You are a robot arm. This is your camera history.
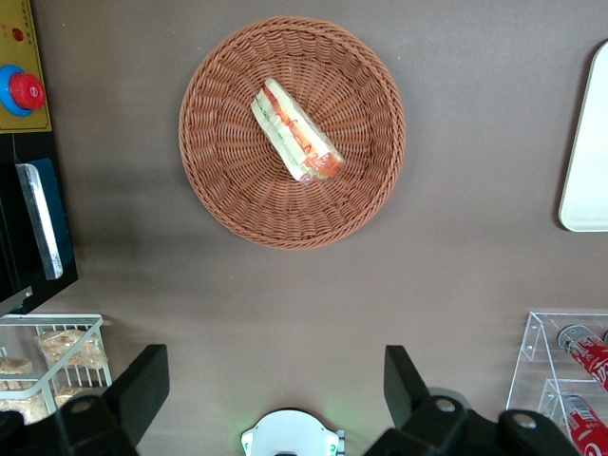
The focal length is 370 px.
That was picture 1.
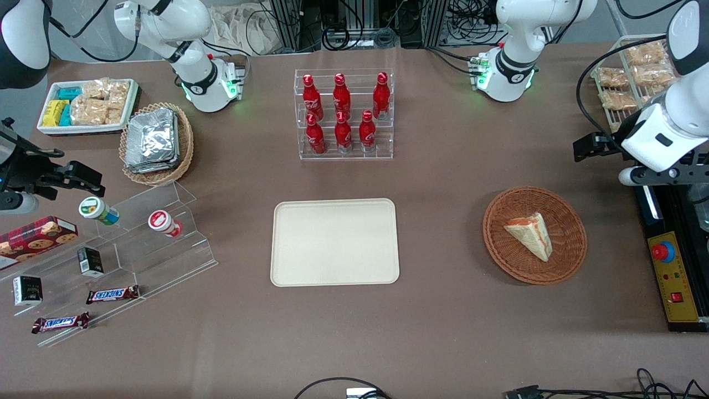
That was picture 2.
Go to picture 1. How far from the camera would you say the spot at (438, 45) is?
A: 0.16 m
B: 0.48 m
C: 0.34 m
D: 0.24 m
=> B
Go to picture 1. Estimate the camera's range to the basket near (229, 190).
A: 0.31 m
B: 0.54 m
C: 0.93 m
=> B
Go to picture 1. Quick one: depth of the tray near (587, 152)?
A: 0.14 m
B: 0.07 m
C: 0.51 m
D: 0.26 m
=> C
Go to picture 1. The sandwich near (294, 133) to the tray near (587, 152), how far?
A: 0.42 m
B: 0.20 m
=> A
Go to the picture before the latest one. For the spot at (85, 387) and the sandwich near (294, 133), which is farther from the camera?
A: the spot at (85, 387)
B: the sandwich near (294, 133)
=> A
